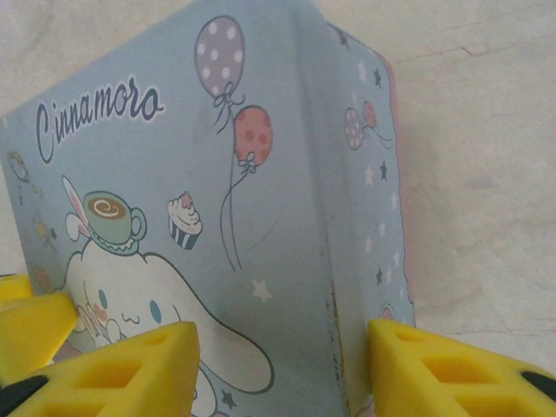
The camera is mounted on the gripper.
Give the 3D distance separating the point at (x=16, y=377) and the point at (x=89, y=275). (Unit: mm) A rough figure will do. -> Approximately 42 mm
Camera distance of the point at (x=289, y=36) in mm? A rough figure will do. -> Approximately 73 mm
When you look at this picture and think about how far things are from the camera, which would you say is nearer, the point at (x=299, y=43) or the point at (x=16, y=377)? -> The point at (x=299, y=43)
